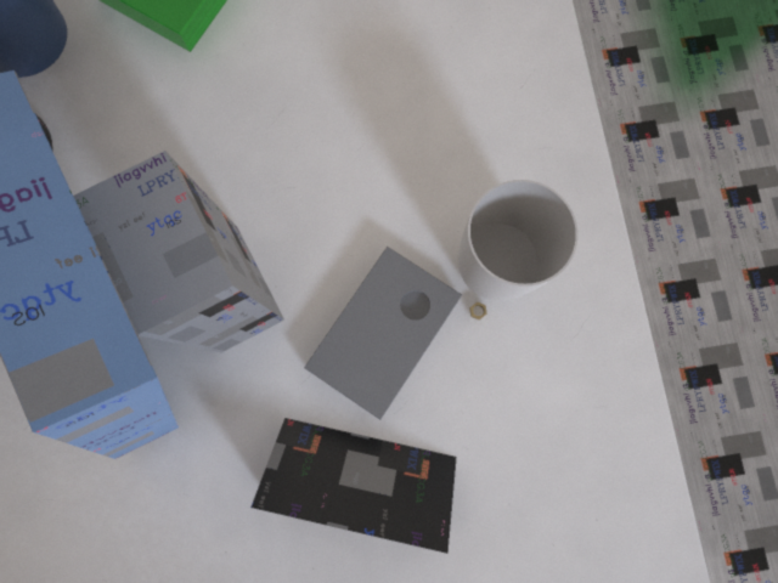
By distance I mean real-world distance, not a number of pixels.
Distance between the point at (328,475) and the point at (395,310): 0.10 m
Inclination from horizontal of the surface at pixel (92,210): 0 degrees
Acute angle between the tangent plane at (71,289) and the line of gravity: 71 degrees
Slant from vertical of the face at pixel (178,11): 90 degrees
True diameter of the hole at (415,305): 0.02 m
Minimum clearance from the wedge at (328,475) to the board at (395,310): 0.01 m
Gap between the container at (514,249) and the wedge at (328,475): 0.10 m
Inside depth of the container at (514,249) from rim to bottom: 0.07 m
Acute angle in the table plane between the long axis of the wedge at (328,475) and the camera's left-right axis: 12 degrees
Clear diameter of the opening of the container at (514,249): 0.05 m
